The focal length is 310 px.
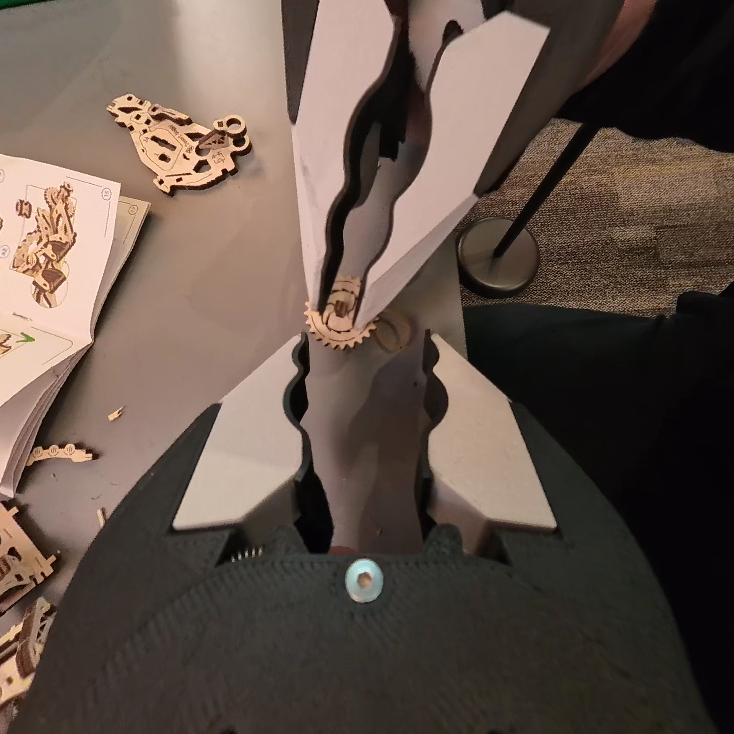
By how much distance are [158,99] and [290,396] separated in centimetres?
24.0

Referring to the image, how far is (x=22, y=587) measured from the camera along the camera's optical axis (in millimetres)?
144

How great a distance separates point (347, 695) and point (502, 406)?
0.240ft

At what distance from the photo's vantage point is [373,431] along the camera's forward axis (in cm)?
16.2

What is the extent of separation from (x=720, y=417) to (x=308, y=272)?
210 millimetres

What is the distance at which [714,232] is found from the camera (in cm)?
88.9

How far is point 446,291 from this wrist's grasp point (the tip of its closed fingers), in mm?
56

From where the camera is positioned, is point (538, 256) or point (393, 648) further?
point (538, 256)

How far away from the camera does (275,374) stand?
104mm

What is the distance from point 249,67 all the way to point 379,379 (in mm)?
224

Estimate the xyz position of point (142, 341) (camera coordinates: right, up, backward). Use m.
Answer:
(-0.127, 0.015, -0.174)

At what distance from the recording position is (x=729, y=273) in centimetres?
86.8

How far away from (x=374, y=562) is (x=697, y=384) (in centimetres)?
22.0

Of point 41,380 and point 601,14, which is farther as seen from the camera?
point 41,380

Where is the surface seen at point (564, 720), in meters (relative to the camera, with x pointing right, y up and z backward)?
(0.024, -0.042, -0.037)

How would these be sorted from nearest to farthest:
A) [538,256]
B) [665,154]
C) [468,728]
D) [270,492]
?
[468,728], [270,492], [538,256], [665,154]

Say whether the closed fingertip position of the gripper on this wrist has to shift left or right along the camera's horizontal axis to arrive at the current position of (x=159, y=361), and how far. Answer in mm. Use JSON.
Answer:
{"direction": "left", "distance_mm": 116}

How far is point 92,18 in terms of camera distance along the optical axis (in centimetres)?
21.4

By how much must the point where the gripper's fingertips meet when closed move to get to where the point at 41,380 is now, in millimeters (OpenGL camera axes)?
(-169, -23, -8)

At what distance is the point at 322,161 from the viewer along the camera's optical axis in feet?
0.34

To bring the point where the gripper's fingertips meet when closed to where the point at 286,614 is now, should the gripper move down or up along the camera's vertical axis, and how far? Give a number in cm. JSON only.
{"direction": "down", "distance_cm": 5.2}

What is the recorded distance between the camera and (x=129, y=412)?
0.551 ft

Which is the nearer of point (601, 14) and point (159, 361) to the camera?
point (601, 14)

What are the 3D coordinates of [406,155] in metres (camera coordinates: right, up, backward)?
(0.024, 0.130, -0.188)

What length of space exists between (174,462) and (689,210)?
54.29 inches

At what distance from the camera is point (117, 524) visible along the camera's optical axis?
0.199 feet

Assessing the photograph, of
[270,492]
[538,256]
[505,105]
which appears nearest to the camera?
[270,492]
